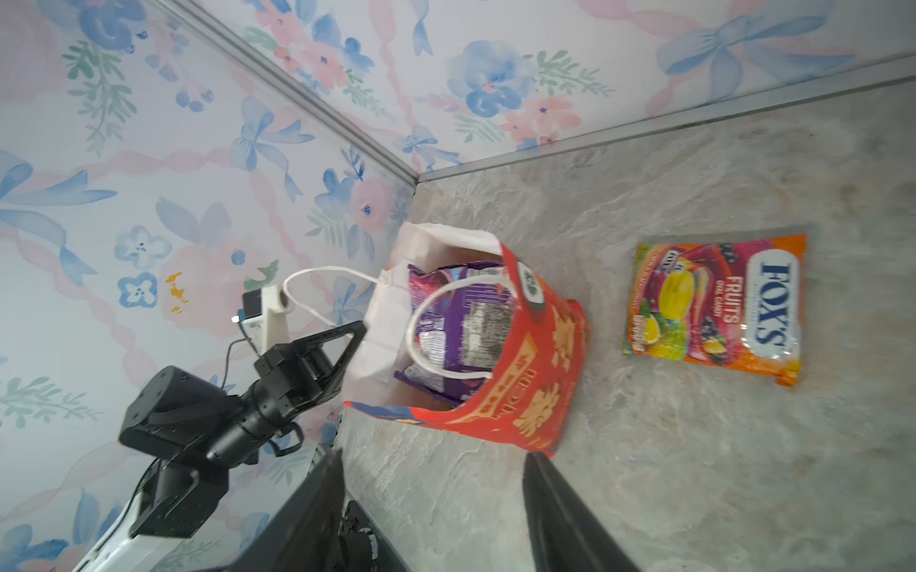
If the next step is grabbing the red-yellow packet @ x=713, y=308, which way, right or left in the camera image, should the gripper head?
right

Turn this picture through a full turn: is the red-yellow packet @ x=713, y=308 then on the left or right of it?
right

